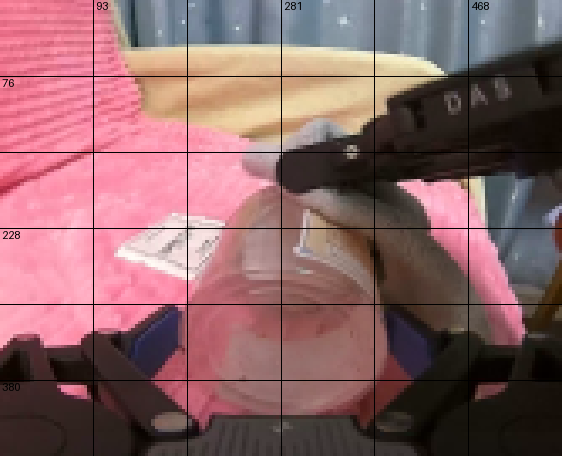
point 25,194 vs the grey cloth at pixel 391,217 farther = point 25,194
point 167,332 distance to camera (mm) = 122
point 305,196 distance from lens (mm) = 133
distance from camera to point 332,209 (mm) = 129
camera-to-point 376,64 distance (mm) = 484
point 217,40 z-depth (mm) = 730
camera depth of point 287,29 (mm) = 661
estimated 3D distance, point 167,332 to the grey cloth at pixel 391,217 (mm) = 90
